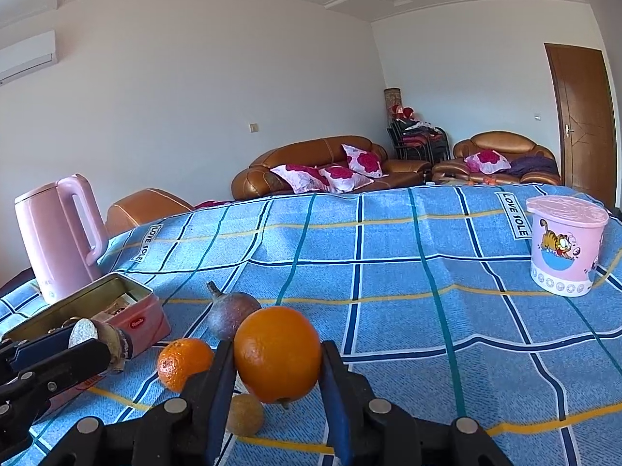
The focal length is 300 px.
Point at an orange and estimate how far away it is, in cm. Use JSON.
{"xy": [277, 350], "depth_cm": 10.2}
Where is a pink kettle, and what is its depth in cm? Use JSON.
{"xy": [62, 256], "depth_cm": 43.8}
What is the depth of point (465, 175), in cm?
248.1
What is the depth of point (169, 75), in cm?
206.8
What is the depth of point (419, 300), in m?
0.25
